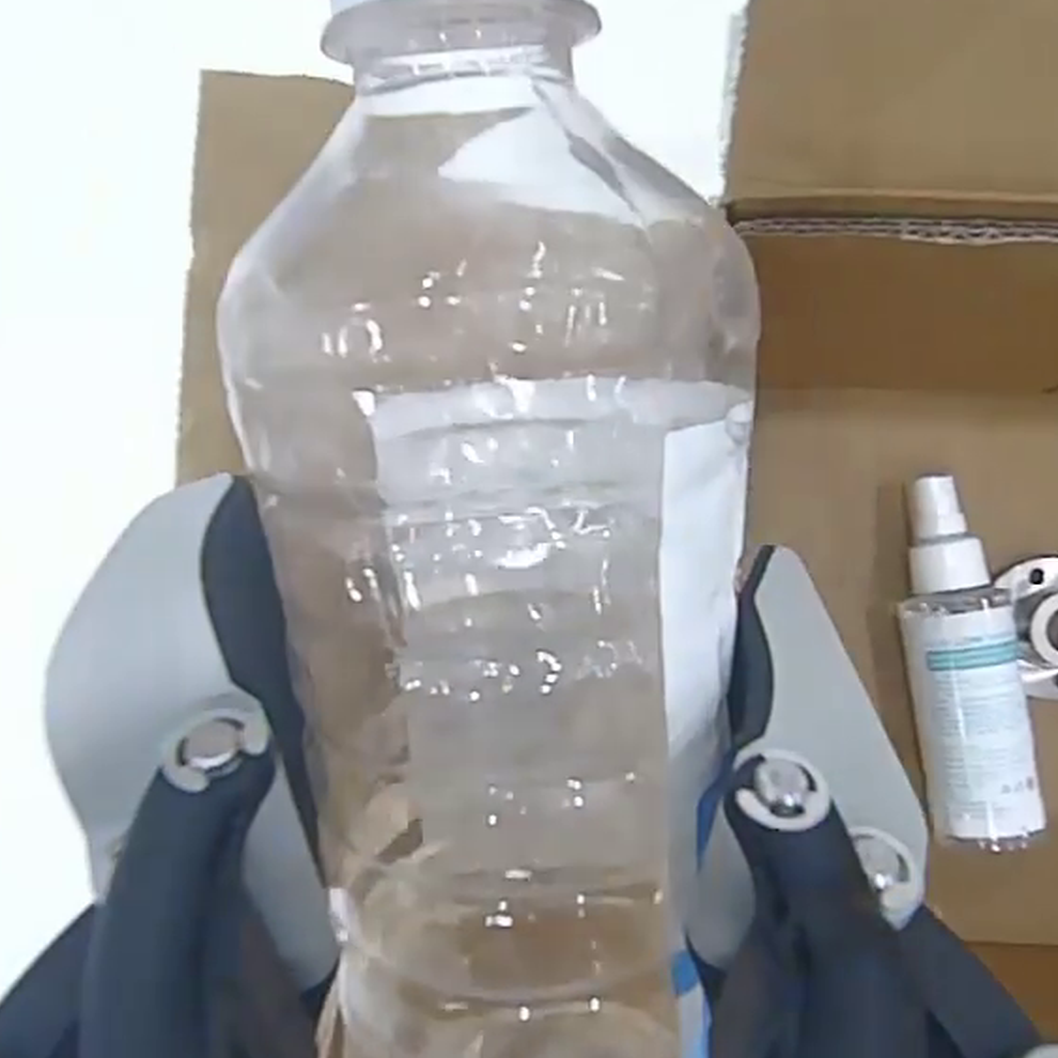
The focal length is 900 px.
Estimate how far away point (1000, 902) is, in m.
0.353
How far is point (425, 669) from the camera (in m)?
0.099
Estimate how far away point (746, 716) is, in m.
0.108
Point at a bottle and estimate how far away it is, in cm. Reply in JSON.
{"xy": [489, 333], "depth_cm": 9.1}
